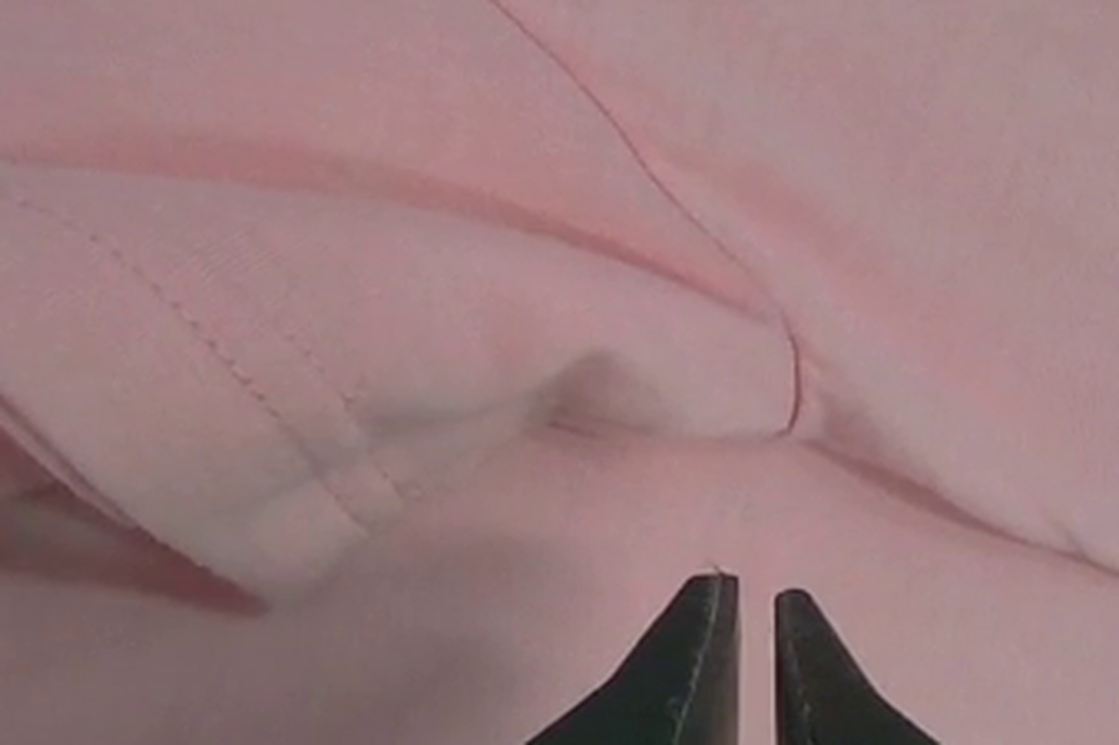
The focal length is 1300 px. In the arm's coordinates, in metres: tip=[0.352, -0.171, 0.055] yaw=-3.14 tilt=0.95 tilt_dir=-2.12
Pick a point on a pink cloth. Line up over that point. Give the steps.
Pink cloth: pixel (398, 157)
Spot straight below the gripper: (590, 564)
Offset right in the image ≈ -0.027 m
Offset up in the image ≈ 0.053 m
Image right, in the arm's axes = (cos(yaw), sin(yaw)) = (cos(-3.14), sin(-3.14)) = (-1.000, -0.002)
Image up, in the arm's axes = (-sin(yaw), cos(yaw)) = (0.002, -1.000)
Move = offset right × image right + offset up × image up = -0.027 × (-1.000, -0.002) + 0.053 × (0.002, -1.000) = (0.027, -0.053) m
Target = tip + move = (0.352, -0.171) + (0.027, -0.053) = (0.379, -0.224) m
Length of the move = √(0.027² + (-0.053)²) = 0.059 m
Already lined up (within 0.02 m)? 0.059 ≥ 0.02, so no
